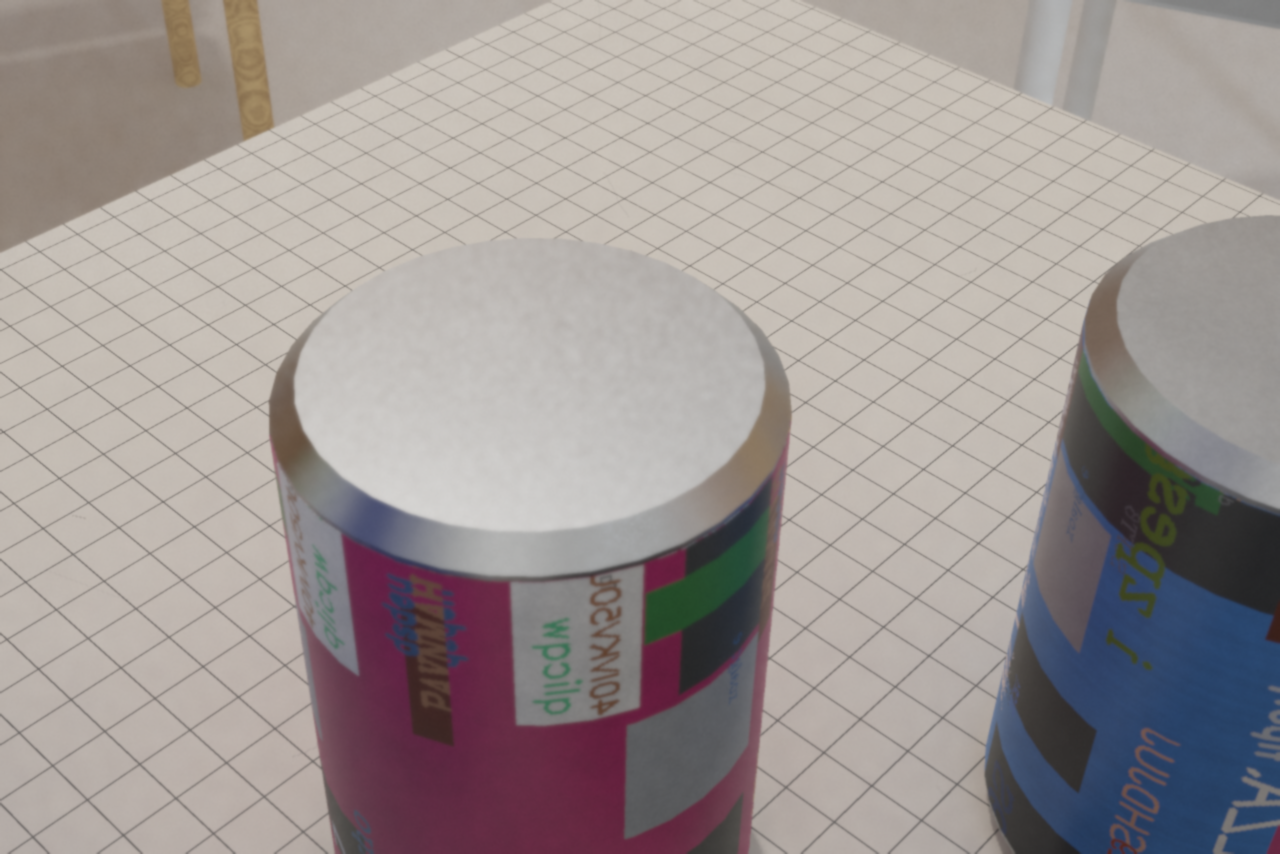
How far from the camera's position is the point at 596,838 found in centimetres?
25.6

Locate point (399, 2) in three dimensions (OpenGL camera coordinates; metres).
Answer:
(-0.282, 0.498, -2.035)

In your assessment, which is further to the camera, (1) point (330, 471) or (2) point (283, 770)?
(2) point (283, 770)

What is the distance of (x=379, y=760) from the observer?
253mm

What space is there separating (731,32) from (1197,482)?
13.72 inches

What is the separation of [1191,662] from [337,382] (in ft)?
0.43

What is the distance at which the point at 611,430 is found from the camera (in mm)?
234

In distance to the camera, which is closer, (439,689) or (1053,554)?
(439,689)

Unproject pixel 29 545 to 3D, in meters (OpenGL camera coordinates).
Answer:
(-0.131, -0.025, -0.371)

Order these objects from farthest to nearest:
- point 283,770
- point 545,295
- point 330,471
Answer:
point 283,770 → point 545,295 → point 330,471

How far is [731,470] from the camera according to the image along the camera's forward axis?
0.23 meters

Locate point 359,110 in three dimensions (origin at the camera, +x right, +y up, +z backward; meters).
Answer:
(-0.083, 0.094, -0.513)

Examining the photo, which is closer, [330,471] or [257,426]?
[330,471]

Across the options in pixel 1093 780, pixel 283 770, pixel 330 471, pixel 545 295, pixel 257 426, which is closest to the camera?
pixel 330 471

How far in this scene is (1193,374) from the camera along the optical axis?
24.6cm

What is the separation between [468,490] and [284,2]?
1.92 meters

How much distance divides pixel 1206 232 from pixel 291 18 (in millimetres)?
1847

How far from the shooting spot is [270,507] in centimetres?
38.2

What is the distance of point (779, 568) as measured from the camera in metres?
0.37

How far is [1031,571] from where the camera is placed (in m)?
0.29

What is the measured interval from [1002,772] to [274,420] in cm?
14.9

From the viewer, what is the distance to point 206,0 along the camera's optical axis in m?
2.03

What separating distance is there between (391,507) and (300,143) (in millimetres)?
299
